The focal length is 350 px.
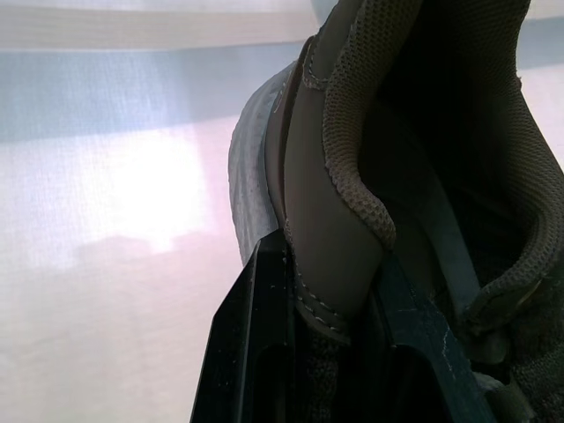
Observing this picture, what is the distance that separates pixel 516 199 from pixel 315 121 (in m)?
0.057

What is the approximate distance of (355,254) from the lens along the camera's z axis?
0.062 m

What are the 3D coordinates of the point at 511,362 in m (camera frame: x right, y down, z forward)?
(0.056, 0.037, 0.084)

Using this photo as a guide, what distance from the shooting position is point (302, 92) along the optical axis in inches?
2.63

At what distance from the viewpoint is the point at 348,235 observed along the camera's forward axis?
6.1cm

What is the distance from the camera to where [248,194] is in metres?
0.107

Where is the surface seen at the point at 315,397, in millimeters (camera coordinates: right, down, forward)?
(6, 36, 67)

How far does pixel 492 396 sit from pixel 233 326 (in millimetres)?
61

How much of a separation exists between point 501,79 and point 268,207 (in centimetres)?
6.7

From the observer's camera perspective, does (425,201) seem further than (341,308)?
Yes

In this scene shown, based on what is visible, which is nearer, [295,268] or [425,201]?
[295,268]

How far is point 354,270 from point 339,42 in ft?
0.135

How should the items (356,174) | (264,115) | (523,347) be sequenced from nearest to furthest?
1. (356,174)
2. (523,347)
3. (264,115)

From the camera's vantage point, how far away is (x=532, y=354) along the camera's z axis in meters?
0.082

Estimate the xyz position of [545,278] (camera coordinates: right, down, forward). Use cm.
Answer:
(5.6, 1.4, 7.3)

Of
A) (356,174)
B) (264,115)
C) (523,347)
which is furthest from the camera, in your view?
(264,115)

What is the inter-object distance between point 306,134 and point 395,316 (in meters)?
0.036

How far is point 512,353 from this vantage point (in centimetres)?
8.4

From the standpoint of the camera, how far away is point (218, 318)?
63 millimetres

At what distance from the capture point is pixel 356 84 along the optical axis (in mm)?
63

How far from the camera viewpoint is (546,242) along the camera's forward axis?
0.075 metres

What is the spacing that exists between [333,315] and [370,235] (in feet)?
0.057
